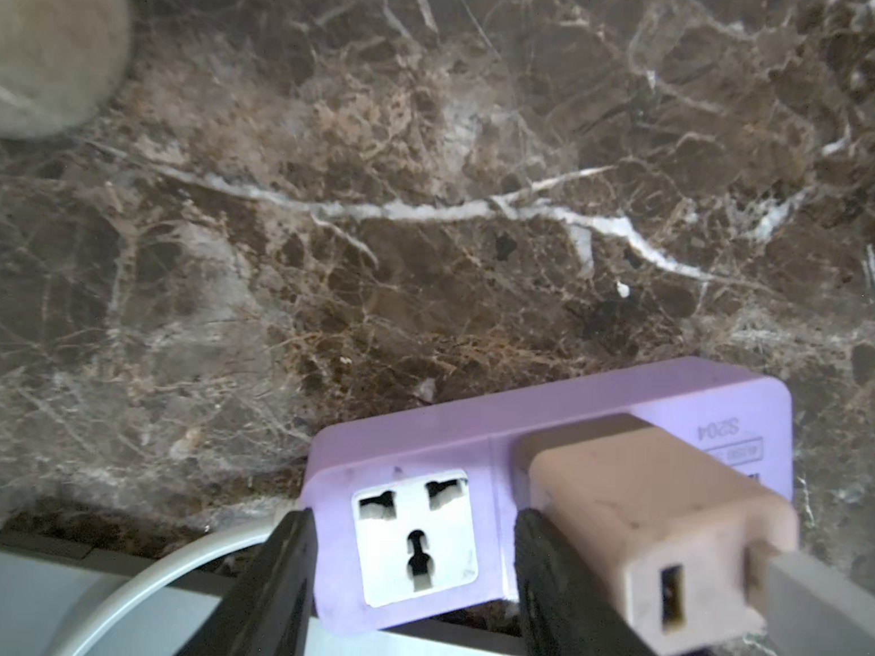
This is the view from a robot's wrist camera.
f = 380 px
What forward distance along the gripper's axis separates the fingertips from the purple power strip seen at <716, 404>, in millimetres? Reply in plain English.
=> The along-axis distance from the fingertips to the purple power strip seen at <716, 404> works out to 32 mm.
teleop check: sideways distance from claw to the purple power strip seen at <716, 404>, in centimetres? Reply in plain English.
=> The lateral offset of the purple power strip seen at <716, 404> from the gripper fingertips is 9.6 cm to the right.
